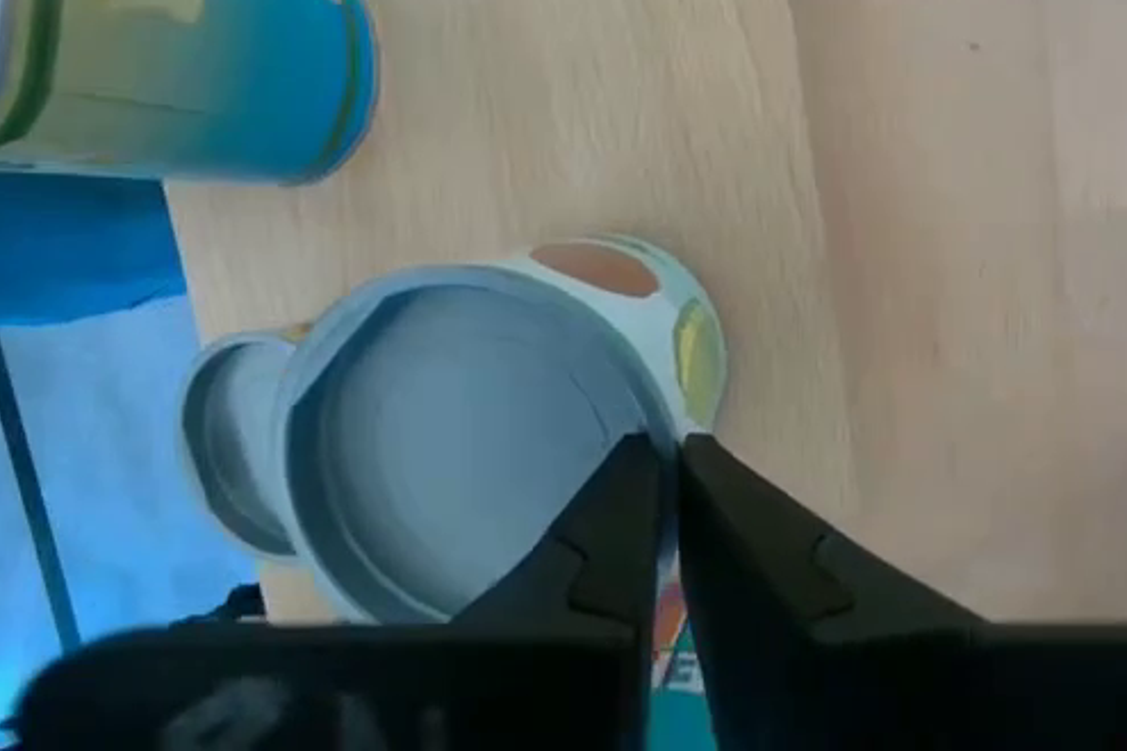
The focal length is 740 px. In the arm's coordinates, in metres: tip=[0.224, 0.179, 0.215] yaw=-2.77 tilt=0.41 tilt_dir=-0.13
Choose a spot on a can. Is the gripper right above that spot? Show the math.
Can: at (174, 44)
Going straight down, the gripper lands at: (759, 361)
Error right in the picture ≈ -0.101 m
Error up in the picture ≈ 0.067 m
Picture right, in the arm's axes = (cos(yaw), sin(yaw)) = (cos(-2.77), sin(-2.77)) = (-0.932, -0.363)
Picture up, in the arm's axes = (-sin(yaw), cos(yaw)) = (0.363, -0.932)
Move = error right × picture right + error up × picture up = -0.101 × (-0.932, -0.363) + 0.067 × (0.363, -0.932) = (0.118, -0.026) m
Target = tip + move = (0.224, 0.179) + (0.118, -0.026) = (0.342, 0.153) m
Length of the move = √(0.118² + (-0.026)²) = 0.121 m
Lined up (within 0.02 m)? 0.121 ≥ 0.02, so no
